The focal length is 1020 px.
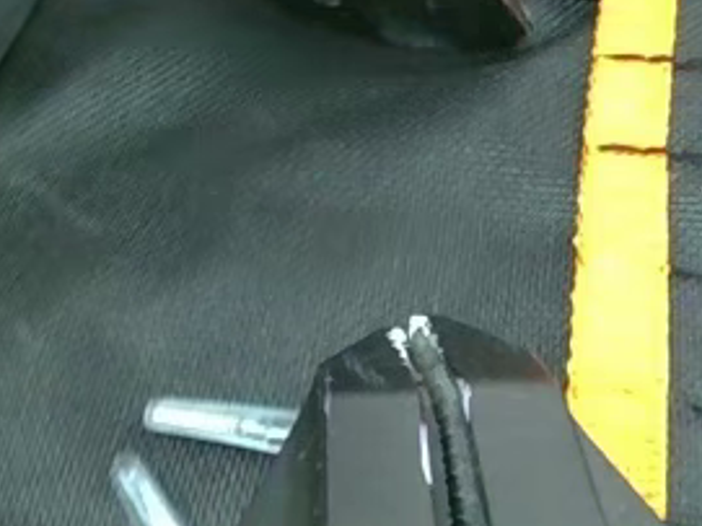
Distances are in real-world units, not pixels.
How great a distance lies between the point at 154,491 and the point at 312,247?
0.035m

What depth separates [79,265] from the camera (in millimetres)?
123

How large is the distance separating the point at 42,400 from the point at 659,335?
0.215 feet

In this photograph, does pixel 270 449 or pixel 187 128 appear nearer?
pixel 270 449

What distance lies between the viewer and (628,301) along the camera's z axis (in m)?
0.109

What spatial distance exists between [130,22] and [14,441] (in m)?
0.067

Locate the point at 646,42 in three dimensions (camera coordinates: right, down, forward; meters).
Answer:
(0.038, -0.028, 0.132)

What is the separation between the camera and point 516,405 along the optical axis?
0.263 feet

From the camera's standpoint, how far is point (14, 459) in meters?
0.106

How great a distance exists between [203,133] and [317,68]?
18mm

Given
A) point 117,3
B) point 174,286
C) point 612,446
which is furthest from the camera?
point 117,3

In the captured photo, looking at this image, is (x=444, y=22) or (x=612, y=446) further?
(x=444, y=22)

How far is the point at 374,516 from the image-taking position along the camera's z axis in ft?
0.214

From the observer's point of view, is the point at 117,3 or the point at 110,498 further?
the point at 117,3

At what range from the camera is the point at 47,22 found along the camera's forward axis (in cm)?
15.3

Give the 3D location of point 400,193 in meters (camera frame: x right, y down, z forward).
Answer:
(0.006, -0.008, 0.124)

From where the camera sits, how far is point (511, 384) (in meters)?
0.083

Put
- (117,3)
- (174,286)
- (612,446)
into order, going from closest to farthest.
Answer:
(612,446), (174,286), (117,3)

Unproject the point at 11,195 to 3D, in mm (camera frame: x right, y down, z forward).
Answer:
(-44, -9, 132)

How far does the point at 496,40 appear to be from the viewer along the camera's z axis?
138 millimetres

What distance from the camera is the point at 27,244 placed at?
0.126m

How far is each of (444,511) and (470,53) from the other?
85mm
